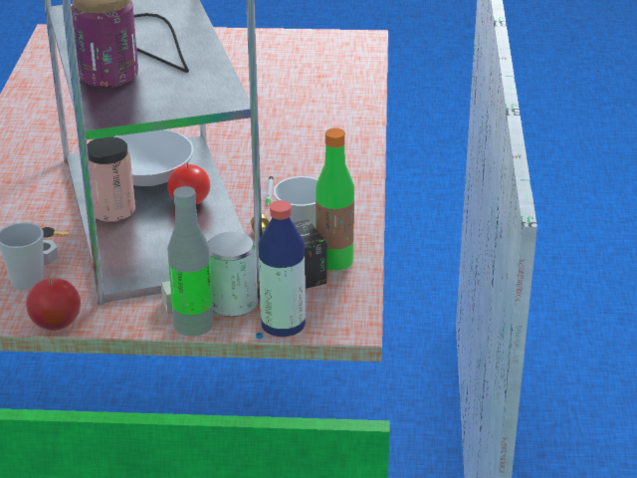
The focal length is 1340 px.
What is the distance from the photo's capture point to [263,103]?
2.587 m

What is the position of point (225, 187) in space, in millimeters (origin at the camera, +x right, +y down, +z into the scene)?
(-161, -89, 2328)

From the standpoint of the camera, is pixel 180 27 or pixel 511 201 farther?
pixel 180 27

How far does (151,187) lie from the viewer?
2301mm

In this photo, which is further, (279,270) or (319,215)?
(319,215)

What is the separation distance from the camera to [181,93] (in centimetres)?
197.9

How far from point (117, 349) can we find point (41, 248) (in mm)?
207

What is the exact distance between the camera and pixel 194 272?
1918mm

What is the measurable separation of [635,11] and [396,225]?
1683mm

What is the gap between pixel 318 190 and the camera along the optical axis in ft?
6.735

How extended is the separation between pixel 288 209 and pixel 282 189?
32.2 centimetres

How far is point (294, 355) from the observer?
6.477 ft

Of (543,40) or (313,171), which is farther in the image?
(543,40)

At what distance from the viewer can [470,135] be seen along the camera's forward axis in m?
2.932

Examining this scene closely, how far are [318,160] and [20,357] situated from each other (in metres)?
1.149

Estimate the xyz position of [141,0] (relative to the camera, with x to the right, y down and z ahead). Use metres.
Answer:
(-0.297, -0.401, 2.259)

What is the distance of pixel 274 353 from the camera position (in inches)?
77.72
